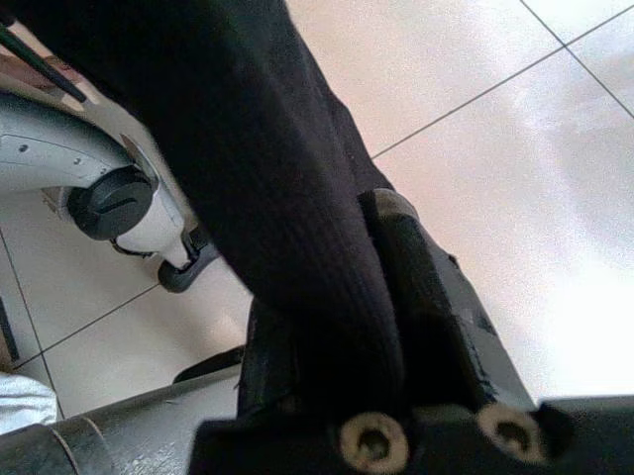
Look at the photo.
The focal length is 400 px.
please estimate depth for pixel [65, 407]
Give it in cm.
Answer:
69.0cm
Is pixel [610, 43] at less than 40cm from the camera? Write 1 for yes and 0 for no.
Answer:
0
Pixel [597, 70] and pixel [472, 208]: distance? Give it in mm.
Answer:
330mm
